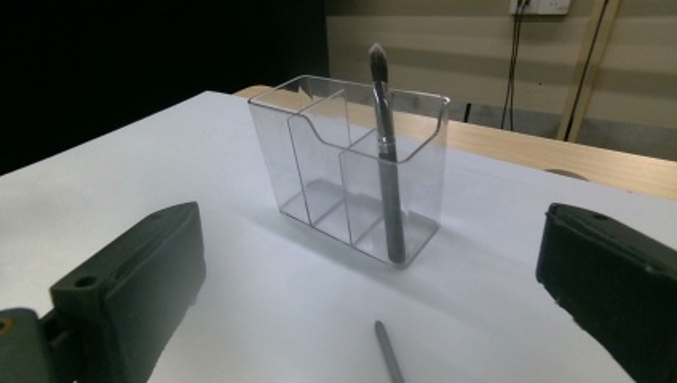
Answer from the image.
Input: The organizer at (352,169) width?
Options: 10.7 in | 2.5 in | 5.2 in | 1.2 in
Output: 5.2 in
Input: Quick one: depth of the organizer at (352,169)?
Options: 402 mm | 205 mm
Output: 205 mm
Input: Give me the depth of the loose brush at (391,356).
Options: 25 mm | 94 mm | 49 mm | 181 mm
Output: 181 mm
